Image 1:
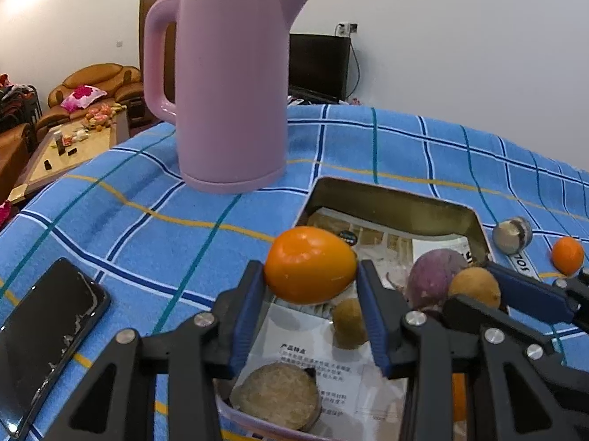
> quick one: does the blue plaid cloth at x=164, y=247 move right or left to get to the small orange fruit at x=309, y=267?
right
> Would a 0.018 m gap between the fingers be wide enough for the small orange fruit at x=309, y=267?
no
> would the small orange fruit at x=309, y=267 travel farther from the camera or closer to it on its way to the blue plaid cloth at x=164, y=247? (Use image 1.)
farther
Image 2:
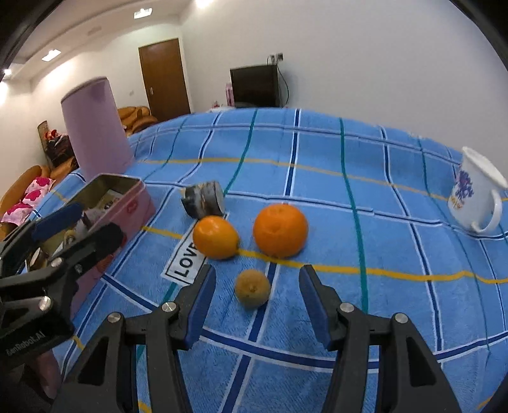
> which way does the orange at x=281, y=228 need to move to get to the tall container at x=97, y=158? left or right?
left
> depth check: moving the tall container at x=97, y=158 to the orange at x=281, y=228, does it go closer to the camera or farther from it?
closer
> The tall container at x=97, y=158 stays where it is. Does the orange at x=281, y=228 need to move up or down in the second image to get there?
up
